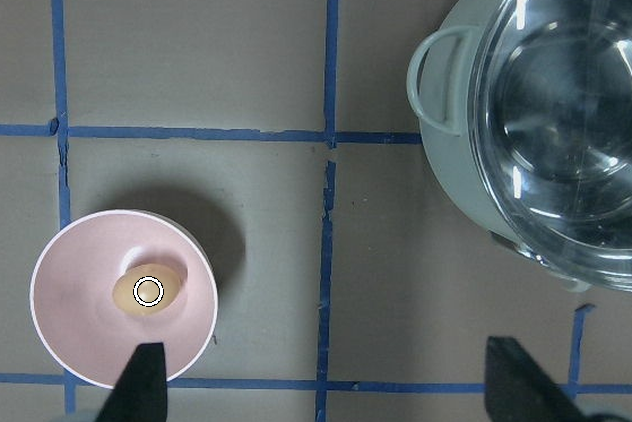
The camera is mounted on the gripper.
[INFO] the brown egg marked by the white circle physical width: 2 inches.
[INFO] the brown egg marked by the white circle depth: 18 inches.
